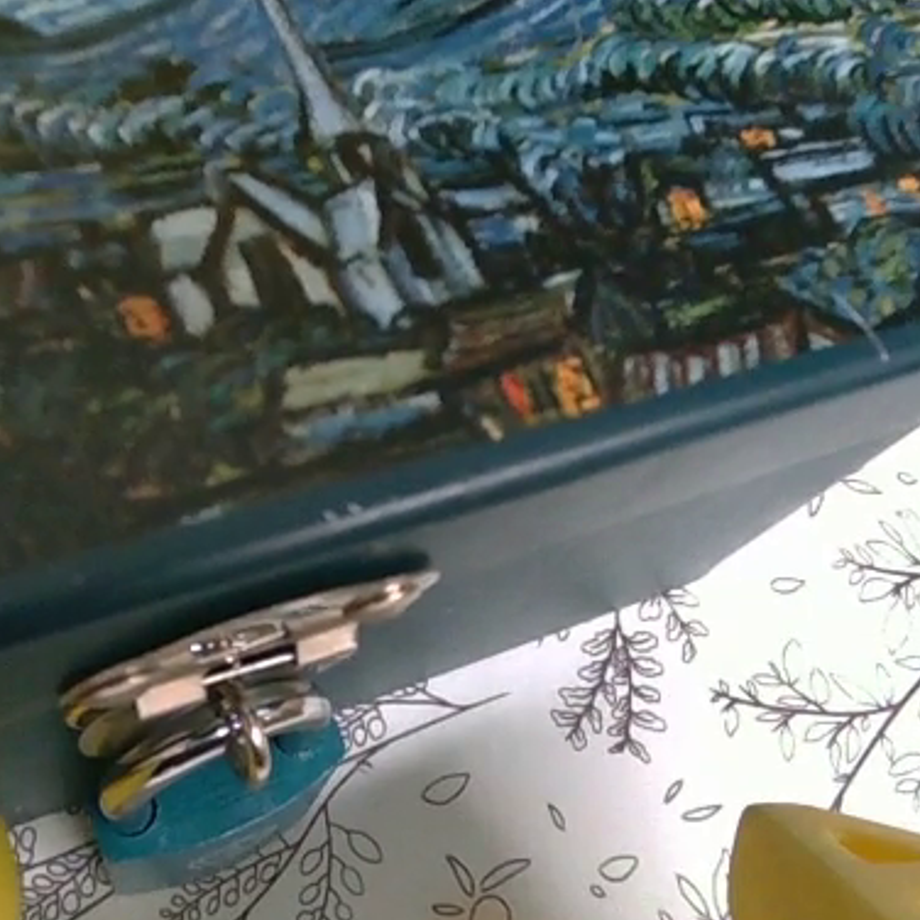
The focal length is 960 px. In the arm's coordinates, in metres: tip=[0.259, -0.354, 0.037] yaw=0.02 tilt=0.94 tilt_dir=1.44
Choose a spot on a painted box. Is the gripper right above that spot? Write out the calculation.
Painted box: pixel (529, 365)
Going straight down, the gripper lands at: (337, 874)
Offset right in the image ≈ -0.001 m
Offset up in the image ≈ 0.023 m
Image right, in the arm's axes = (cos(yaw), sin(yaw)) = (cos(0.02), sin(0.02)) = (1.000, 0.020)
Image up, in the arm's axes = (-sin(yaw), cos(yaw)) = (-0.020, 1.000)
Move = offset right * image right + offset up * image up = -0.001 * (1.000, 0.020) + 0.023 * (-0.020, 1.000) = (-0.001, 0.023) m
Goal = tip + move = (0.259, -0.354) + (-0.001, 0.023) = (0.258, -0.331) m
Distance to move = sqrt((-0.001)^2 + 0.023^2) = 0.023 m
Lined up (within 0.02 m)? 0.023 >= 0.02, so no
